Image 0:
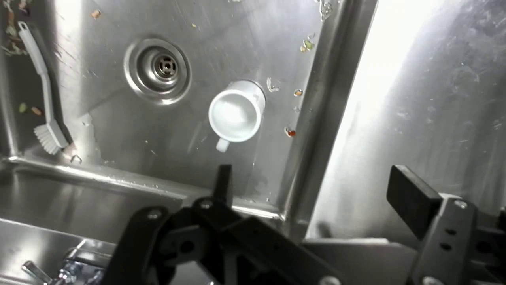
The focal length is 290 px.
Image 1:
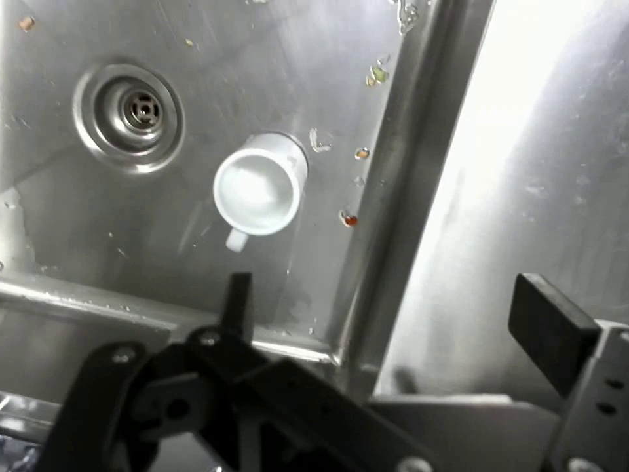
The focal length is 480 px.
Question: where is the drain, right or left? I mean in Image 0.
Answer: left

